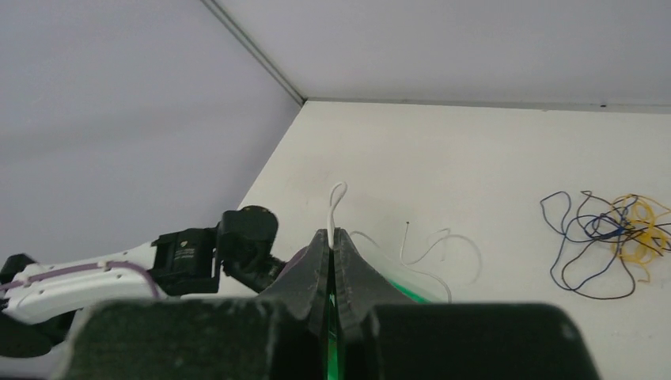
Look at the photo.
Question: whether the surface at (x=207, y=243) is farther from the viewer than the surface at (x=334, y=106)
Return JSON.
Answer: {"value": false}

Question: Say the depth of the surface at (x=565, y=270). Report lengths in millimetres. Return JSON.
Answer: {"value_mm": 471}

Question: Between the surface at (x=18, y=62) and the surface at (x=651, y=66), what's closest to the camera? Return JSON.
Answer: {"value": "surface at (x=651, y=66)"}

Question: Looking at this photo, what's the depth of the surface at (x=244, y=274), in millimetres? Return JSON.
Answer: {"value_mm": 452}

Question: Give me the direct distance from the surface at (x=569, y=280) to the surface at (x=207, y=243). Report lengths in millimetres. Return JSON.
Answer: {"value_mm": 492}

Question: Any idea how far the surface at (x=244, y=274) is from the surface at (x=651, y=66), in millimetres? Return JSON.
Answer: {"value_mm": 639}

